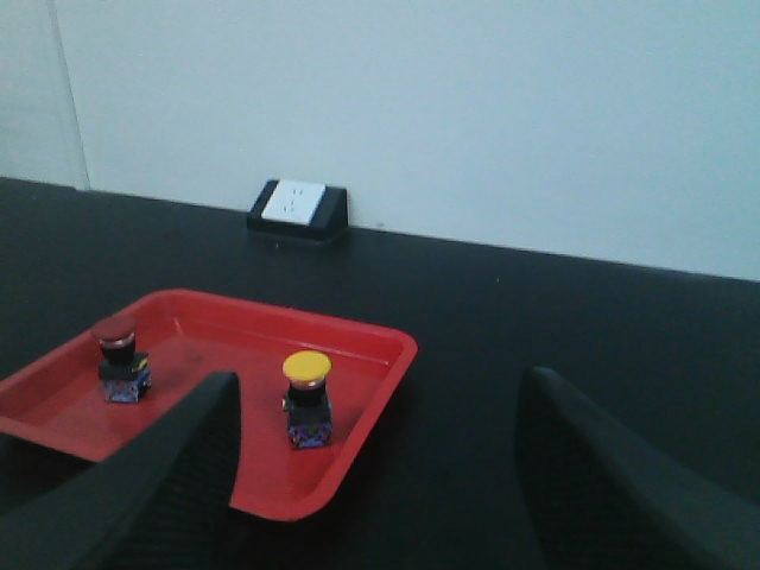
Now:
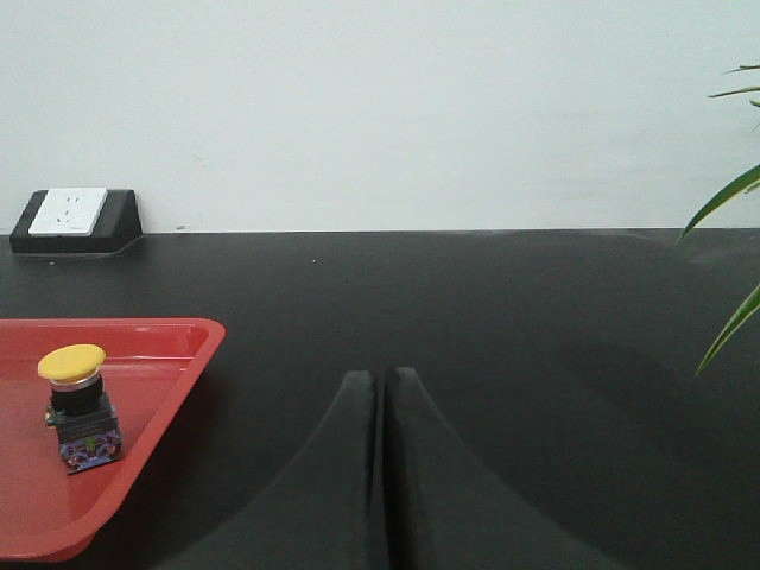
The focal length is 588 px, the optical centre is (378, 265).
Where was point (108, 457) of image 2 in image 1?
[321, 442]
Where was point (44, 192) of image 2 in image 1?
[275, 182]
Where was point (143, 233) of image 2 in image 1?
[348, 226]
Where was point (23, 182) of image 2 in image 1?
[259, 168]
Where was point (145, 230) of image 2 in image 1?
[350, 224]
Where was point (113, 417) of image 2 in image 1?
[329, 412]
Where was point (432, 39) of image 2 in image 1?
[656, 72]
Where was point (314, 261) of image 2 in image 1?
[498, 279]
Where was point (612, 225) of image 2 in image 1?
out of view
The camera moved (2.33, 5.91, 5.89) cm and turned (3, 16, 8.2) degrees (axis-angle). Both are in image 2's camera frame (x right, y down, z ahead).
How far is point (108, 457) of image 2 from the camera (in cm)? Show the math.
Same point in image 1: (321, 442)
Lens distortion: small
With the camera's turn undone = (321, 442) rotated by (-3, -16, -8.2) degrees = (175, 508)
Disparity in x = 175 - 108 = 67 px
Pixels from centre = 175 - 378 = -203 px
Depth = (focal length · move right - pixels from centre · move ahead) / disparity = (588 · 2.33 - (-203) · 5.89) / 67 = (1370.04 - (-1195.67)) / 67 = 2565.71 / 67 = 38.3 cm
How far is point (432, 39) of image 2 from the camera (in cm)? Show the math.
Same point in image 1: (656, 72)
Lens distortion: small
With the camera's turn undone = (656, 72) rotated by (-3, -16, -8.2) degrees = (448, 96)
Disparity in y = 96 - 39 = 57 px
Pixels from centre = 96 - 265 = -169 px
Depth = (focal length · move down - pixels from centre · move ahead) / disparity = (588 · 5.91 - (-169) · 5.89) / 57 = (3475.08 - (-995.41)) / 57 = 4470.49 / 57 = 78.4 cm
